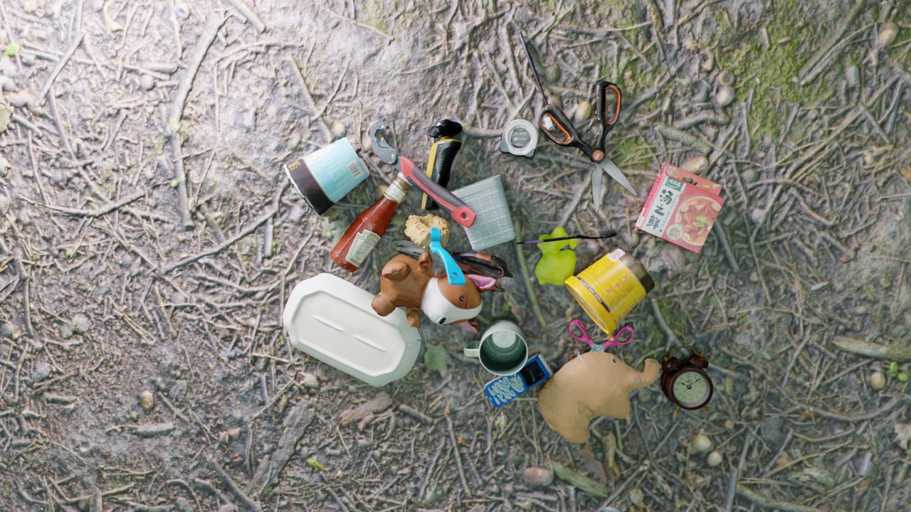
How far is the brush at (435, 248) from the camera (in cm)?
108.4
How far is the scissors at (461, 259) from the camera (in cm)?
117.7
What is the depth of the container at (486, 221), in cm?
114.0
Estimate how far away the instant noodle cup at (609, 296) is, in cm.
112.6
